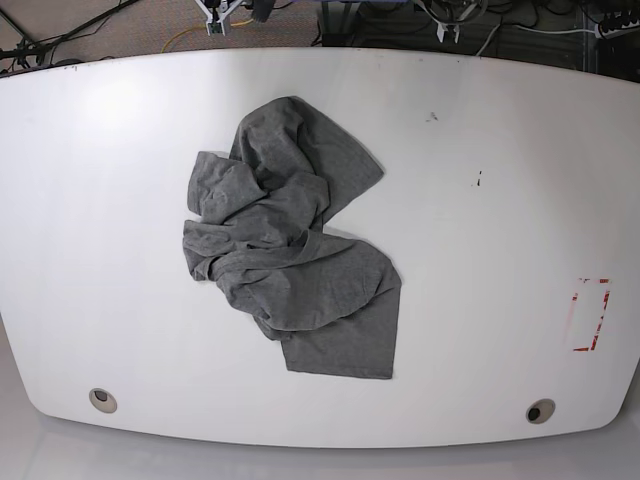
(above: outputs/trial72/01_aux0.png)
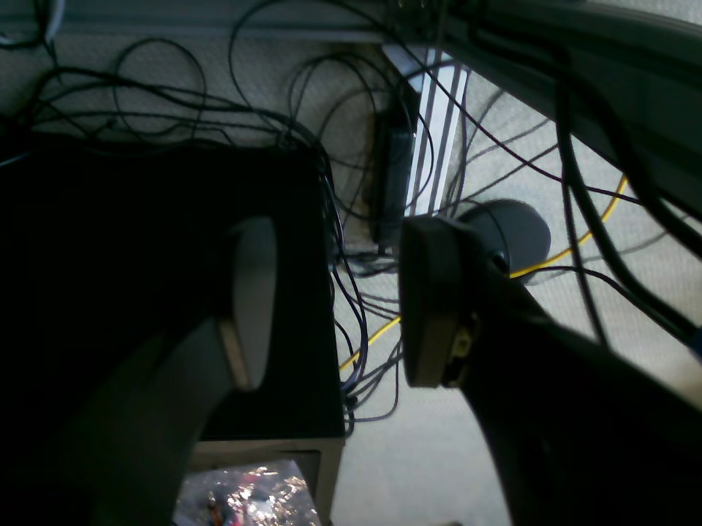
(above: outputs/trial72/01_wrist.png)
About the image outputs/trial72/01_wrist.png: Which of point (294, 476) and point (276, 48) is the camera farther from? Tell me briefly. Point (276, 48), by depth.
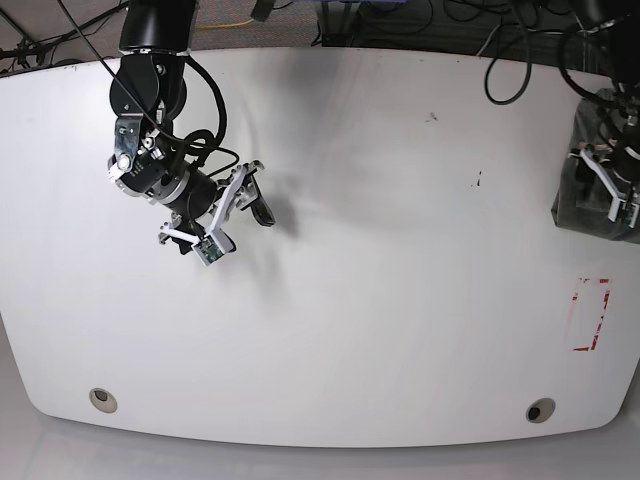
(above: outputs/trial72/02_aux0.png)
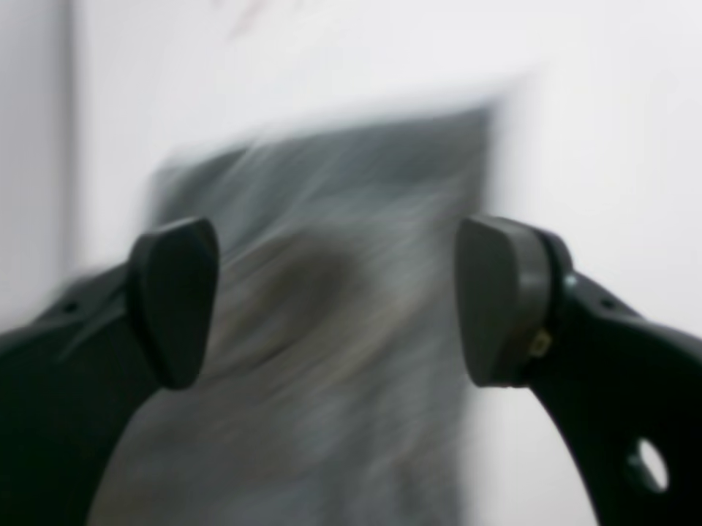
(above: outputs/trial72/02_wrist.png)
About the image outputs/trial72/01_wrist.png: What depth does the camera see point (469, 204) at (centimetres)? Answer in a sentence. The depth is 65.4 cm.
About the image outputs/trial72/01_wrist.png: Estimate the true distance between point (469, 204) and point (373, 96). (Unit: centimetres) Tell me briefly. Straight line: 23.9 cm.
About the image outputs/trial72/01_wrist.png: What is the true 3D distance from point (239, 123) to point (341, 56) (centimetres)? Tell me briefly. About 16.3 cm.
